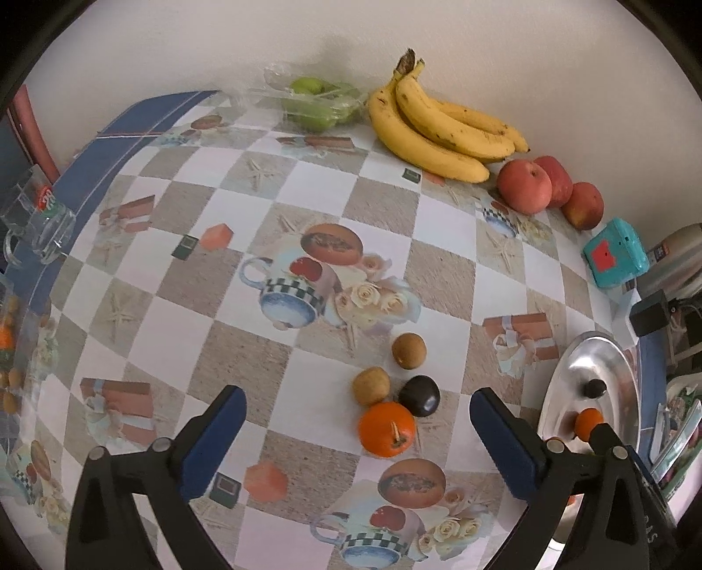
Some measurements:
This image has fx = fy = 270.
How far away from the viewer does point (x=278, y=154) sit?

25.3 centimeters

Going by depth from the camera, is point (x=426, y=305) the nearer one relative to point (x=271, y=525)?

Nope

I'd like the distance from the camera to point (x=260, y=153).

25.1 centimeters

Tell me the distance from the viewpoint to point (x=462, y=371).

19.9 centimeters

